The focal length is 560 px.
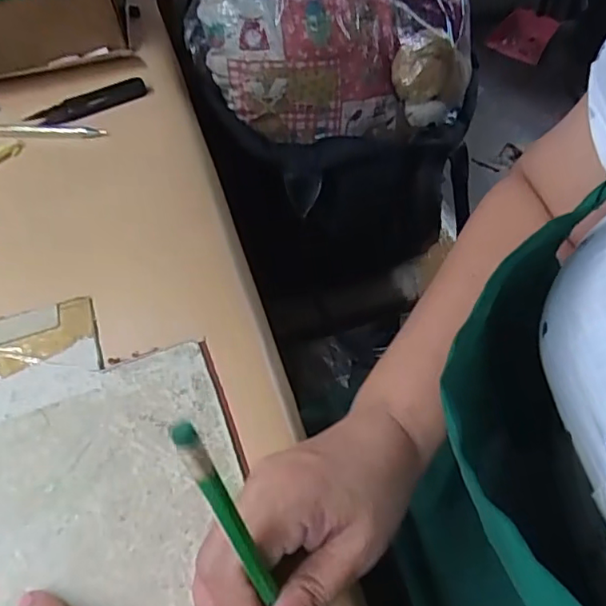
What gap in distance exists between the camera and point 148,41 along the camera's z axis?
21.66 inches

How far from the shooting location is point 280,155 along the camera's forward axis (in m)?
0.574

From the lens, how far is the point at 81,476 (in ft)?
0.994

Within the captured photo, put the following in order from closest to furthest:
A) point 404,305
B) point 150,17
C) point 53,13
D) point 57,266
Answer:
point 57,266 < point 53,13 < point 150,17 < point 404,305

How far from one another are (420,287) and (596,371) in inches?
21.94

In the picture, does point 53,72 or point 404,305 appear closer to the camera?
point 53,72

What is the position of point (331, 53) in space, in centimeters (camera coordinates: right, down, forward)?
(2.9, -23.2, 53.7)

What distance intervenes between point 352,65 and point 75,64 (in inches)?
9.73

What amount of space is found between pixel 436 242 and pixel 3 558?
60.9cm

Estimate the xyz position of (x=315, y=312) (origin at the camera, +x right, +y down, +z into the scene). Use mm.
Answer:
(19, 13, 702)

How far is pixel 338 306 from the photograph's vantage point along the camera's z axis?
718mm

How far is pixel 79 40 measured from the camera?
51.5cm

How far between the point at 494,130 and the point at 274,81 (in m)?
1.390

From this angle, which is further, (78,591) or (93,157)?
(93,157)

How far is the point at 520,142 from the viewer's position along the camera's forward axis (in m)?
1.742

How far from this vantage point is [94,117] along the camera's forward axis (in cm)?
48.0

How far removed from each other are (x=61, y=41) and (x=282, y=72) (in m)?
0.187

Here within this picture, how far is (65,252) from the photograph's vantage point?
1.437 ft

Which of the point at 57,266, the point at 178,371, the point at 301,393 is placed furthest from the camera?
the point at 301,393

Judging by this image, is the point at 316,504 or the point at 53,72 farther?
the point at 53,72

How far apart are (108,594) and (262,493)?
0.105 metres

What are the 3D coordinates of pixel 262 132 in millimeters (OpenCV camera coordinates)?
(-37, -170, 581)

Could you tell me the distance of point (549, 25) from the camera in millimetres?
2027
